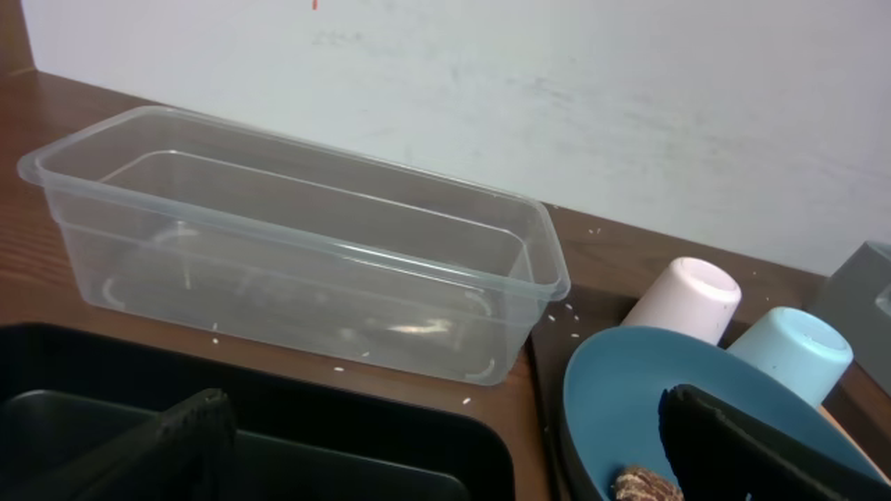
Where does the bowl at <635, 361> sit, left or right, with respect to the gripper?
Right, no doubt.

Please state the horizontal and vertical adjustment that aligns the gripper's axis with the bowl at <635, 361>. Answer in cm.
You'd move 14.2 centimetres right and 15.3 centimetres down.

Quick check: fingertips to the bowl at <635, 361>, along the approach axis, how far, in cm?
Roughly 20.0 centimetres ahead of the tips.

